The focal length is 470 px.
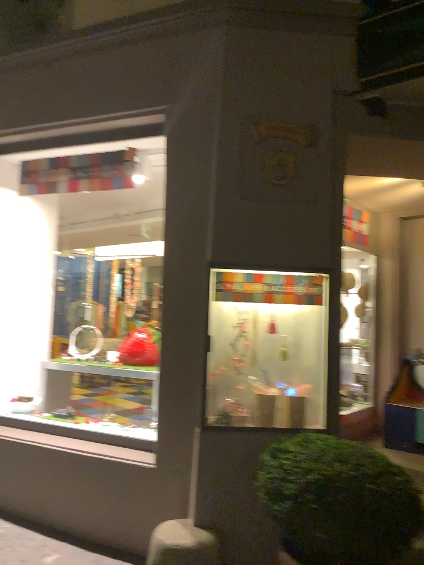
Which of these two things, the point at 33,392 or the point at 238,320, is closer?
the point at 238,320

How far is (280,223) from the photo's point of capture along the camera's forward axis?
9.28ft

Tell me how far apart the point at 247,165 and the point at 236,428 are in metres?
1.56

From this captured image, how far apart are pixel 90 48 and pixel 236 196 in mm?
1663

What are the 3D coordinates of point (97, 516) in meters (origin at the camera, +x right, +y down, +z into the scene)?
(-0.76, 1.60, 3.14)

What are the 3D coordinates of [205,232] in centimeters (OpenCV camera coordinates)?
(-4, -28, 294)

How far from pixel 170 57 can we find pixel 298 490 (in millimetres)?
2702

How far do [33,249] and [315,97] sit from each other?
2724 mm

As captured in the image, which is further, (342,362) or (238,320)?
(342,362)

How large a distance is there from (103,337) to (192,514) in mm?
1991

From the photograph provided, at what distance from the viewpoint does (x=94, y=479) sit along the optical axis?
3.17 meters

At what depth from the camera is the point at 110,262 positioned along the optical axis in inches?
164

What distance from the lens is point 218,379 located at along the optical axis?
286cm

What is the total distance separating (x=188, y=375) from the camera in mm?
2930

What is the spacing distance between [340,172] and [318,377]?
1295 millimetres

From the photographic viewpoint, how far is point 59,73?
3.52 meters

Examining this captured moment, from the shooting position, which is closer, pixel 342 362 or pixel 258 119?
pixel 258 119

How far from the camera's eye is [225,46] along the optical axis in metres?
2.96

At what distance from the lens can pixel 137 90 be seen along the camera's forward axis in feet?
10.6

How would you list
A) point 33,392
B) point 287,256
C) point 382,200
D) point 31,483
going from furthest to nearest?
point 382,200 → point 33,392 → point 31,483 → point 287,256

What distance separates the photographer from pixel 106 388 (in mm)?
4023

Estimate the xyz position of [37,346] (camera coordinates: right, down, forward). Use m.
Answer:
(-1.56, 0.63, 4.24)

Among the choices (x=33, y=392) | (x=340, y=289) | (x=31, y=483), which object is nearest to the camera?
(x=340, y=289)
